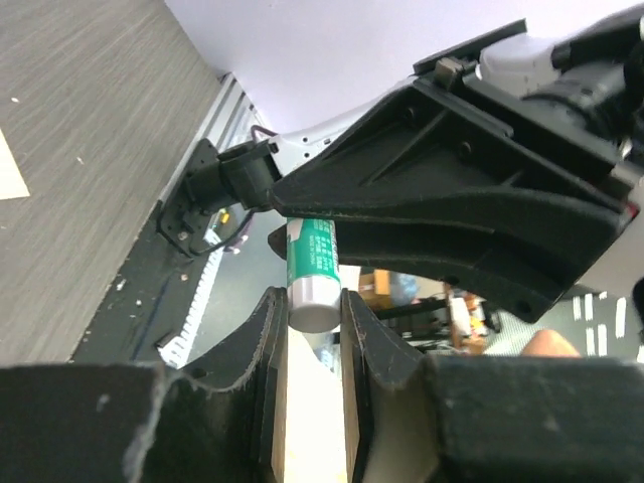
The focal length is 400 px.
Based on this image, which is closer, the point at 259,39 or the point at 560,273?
the point at 560,273

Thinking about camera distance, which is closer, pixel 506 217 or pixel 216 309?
pixel 506 217

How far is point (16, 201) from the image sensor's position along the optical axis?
0.342m

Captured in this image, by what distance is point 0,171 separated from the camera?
1.101 feet

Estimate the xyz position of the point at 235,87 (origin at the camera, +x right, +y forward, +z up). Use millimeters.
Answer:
(-168, 760, 302)

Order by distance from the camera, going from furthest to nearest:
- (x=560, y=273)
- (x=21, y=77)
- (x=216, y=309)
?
(x=216, y=309) > (x=21, y=77) > (x=560, y=273)

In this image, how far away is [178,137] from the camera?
22.24 inches

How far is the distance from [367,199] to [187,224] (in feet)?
1.389

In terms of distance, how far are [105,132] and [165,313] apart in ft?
0.720

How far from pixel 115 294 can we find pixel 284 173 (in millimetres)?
234

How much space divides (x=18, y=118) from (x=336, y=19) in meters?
0.501

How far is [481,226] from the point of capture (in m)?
0.148

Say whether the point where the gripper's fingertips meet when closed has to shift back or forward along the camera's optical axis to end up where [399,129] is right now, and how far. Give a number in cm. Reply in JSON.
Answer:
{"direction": "forward", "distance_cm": 2.2}

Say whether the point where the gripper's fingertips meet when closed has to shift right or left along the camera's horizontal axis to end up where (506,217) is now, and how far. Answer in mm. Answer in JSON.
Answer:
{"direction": "right", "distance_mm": 70}

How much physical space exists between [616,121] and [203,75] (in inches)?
24.93

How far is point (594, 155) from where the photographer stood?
14.0 centimetres

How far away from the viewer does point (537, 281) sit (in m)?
0.164

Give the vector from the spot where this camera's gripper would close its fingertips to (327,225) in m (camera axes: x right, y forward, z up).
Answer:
(0.005, 0.004, 0.025)

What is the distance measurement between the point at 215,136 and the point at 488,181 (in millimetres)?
576

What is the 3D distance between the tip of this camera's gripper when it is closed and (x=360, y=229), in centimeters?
3.9

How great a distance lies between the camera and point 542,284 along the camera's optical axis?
0.536ft

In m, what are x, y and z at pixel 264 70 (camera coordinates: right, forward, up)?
(-0.111, 0.746, 0.327)

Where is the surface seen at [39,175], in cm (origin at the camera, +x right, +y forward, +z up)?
(-26.6, 36.7, 6.4)

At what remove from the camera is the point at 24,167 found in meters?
0.356

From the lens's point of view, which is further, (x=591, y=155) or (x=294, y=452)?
(x=294, y=452)

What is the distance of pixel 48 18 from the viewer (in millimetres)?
418

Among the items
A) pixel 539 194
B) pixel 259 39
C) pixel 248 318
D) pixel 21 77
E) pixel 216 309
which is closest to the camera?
pixel 248 318
